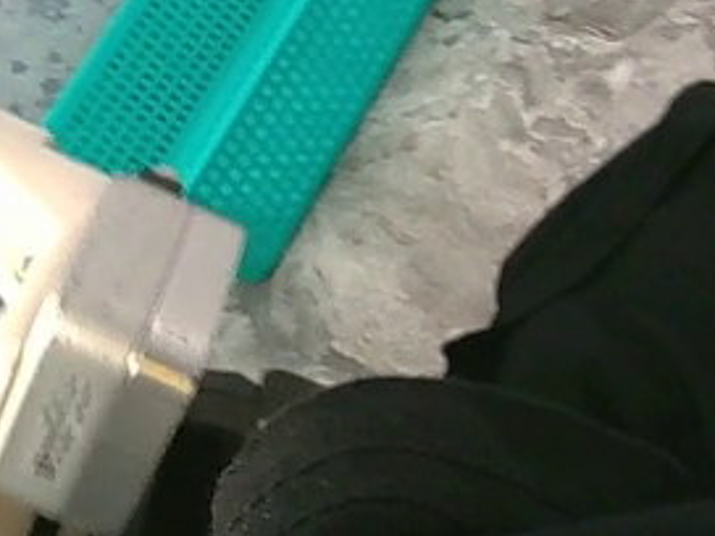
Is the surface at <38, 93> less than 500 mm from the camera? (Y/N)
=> N
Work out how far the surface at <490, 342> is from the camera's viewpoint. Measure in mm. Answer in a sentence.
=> The z-distance from the camera to the surface at <490, 342> is 485 mm.
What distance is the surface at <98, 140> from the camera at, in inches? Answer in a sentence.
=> The estimated depth of the surface at <98, 140> from the camera is 31.4 in.
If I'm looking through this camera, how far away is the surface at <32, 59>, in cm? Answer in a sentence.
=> Along the camera's viewing axis, the surface at <32, 59> is 80.0 cm out.
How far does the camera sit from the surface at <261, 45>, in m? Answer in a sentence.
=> Measured from the camera, the surface at <261, 45> is 0.866 m away.
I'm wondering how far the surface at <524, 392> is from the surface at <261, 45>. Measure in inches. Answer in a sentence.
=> Going straight from the surface at <261, 45> to the surface at <524, 392> covers 19.7 in.
